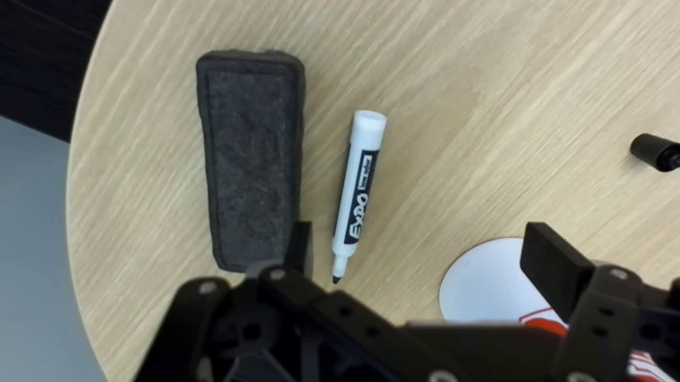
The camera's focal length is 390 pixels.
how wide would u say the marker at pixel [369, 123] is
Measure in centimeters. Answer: 1.5
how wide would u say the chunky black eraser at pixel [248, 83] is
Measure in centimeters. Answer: 4.8
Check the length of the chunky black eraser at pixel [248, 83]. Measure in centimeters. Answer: 11.7
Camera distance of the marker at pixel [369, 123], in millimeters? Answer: 208
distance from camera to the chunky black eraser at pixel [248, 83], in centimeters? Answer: 18.3
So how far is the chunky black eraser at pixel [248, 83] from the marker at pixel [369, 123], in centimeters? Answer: 6.5
